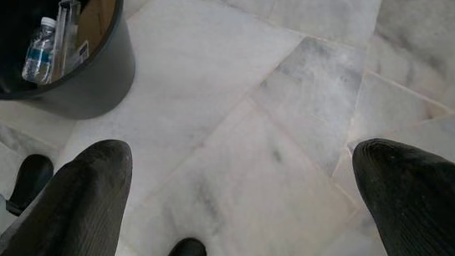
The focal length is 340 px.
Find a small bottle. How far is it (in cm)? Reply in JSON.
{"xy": [38, 66], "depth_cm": 66.4}
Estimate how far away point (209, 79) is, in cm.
71.0
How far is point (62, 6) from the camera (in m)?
0.659
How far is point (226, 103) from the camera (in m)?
0.699
